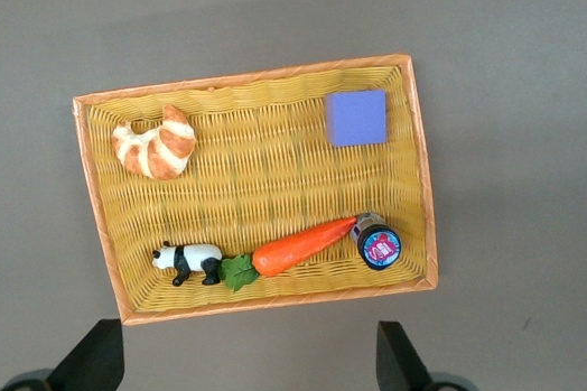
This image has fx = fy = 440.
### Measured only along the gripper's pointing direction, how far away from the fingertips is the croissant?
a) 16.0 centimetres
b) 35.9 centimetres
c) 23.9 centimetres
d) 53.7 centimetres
b

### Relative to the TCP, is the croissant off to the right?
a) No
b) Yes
a

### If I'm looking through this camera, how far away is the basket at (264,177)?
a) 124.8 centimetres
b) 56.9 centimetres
b

